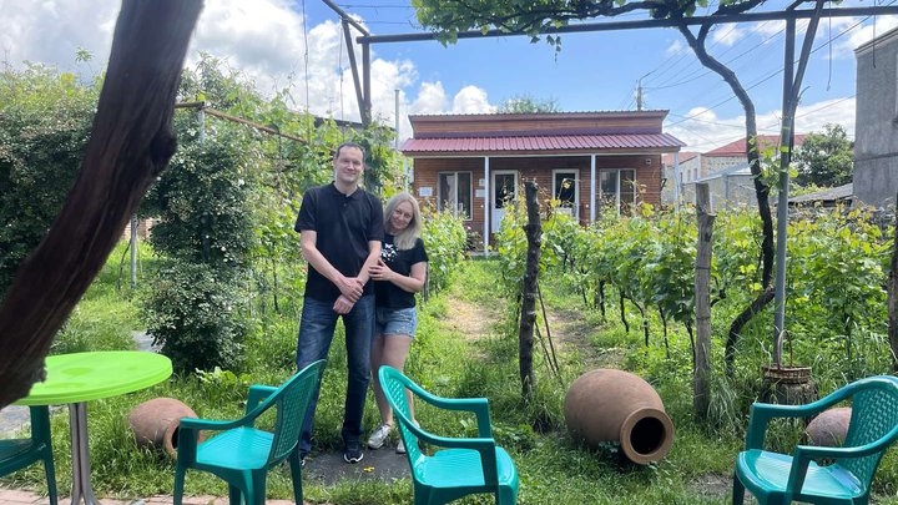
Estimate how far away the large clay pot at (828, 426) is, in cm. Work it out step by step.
Edges: (806, 427), (848, 426)
Physical span ≈ 24.5 cm
Span in the image = √((848 − 806)² + (427 − 426)²) = 42 px
Focal length ≈ 570 px
Depth = focal length × physical span ÷ span in the image = 570 × 24.5 ÷ 42 = 332.5 cm
